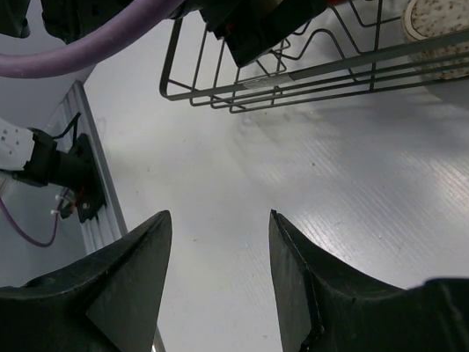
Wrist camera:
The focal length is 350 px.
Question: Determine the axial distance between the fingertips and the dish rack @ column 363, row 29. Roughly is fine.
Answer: The axial distance from the jaws to the dish rack is 266 millimeters.

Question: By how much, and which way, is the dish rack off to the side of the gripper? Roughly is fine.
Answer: Seen from the wrist camera, the dish rack is offset from the fingertips by 141 millimeters right.

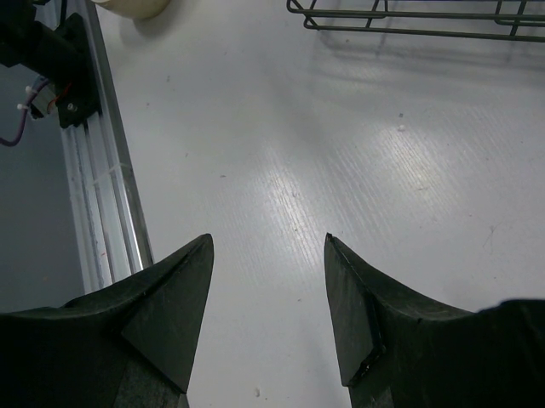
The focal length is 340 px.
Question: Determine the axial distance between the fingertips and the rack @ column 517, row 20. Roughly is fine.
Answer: The axial distance from the jaws to the rack is 177 millimeters.

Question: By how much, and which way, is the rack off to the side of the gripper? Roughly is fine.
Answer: Seen from the wrist camera, the rack is offset from the fingertips by 178 millimeters right.

